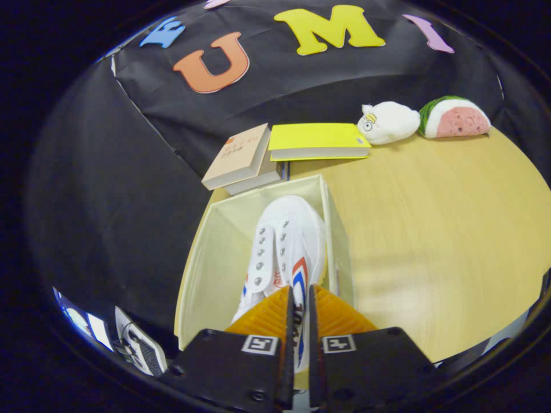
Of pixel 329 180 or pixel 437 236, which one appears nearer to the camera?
pixel 437 236

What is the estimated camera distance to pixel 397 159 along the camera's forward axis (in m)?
0.393

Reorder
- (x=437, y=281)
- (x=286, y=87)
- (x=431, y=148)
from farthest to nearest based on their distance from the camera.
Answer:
(x=286, y=87) > (x=431, y=148) > (x=437, y=281)

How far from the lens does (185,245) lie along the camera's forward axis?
862 millimetres

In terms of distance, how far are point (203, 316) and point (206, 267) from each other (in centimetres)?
9.2

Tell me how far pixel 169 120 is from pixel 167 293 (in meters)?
0.977

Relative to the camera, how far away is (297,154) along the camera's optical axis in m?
0.437

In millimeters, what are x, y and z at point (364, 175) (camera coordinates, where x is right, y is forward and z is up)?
(217, 412, 89)

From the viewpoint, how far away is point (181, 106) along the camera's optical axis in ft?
2.087

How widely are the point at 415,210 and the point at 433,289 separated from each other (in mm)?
186

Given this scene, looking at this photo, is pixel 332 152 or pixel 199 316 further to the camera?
pixel 332 152

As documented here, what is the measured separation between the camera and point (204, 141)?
2.592ft

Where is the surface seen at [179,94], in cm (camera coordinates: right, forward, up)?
(-45.6, 58.5, 56.9)

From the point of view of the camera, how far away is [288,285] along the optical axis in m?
0.135

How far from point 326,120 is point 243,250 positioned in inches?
24.94

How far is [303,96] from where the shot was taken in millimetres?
580

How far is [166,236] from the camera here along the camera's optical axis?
785mm

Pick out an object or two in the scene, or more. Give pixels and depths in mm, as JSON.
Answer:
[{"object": "open cream fabric storage box", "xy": [205, 269], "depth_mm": 256}, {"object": "tan paperback book", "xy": [237, 155], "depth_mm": 484}, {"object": "flat yellow hardcover book", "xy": [317, 140], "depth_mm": 438}, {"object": "white plush animal toy", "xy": [389, 121], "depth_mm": 366}]
